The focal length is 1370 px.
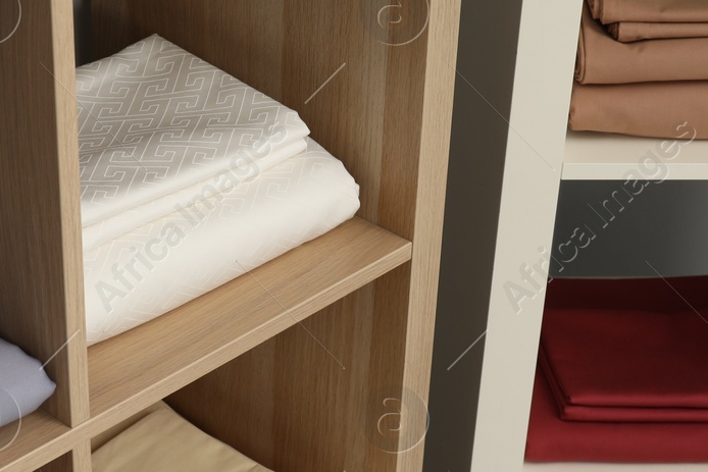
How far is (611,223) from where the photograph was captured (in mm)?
1935

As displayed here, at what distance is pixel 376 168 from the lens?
124cm

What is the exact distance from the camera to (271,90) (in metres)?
1.30

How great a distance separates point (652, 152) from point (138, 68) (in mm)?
485

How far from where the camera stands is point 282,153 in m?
1.19

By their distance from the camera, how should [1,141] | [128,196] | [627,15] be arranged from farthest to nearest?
[627,15]
[128,196]
[1,141]

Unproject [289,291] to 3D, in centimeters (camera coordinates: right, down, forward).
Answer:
(-5, 5, 115)

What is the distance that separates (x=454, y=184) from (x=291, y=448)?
1.09 feet

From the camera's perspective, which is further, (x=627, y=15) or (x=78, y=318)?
(x=627, y=15)

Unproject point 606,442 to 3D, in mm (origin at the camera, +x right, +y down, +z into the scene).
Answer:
(263, 218, 1493)

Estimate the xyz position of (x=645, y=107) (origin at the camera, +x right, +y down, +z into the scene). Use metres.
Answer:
(0.27, -0.12, 1.32)

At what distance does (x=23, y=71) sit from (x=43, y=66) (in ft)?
0.07

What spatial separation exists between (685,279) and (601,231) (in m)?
0.21

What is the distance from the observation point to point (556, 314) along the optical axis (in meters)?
1.63

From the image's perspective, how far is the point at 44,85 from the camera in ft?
2.81

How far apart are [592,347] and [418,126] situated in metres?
0.51

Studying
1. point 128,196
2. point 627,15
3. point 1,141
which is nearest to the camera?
point 1,141

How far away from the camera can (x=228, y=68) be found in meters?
1.32

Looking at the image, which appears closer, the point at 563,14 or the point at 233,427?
the point at 563,14

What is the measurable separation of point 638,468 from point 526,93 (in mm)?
467

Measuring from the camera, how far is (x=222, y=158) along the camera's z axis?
1135 millimetres

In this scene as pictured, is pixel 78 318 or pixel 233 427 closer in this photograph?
pixel 78 318

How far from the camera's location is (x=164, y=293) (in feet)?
3.53
